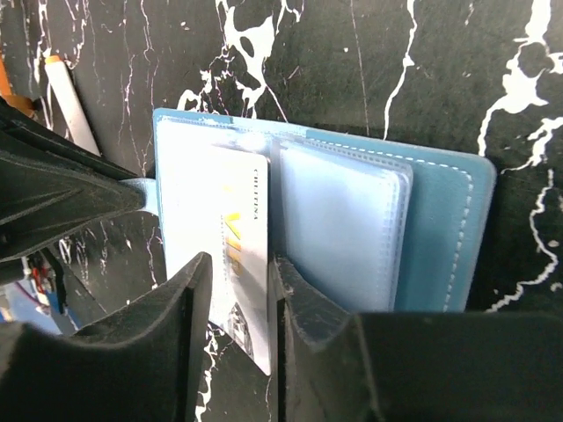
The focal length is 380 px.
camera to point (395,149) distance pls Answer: Roughly 11.2 centimeters.
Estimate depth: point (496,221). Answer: Roughly 10.3 centimeters.
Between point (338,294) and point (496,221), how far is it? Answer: Roughly 5.0 centimeters.
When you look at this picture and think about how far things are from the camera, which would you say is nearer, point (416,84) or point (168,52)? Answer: Point (416,84).
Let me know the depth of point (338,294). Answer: Roughly 12.4 centimeters.
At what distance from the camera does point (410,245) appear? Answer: Roughly 11.3 centimeters.
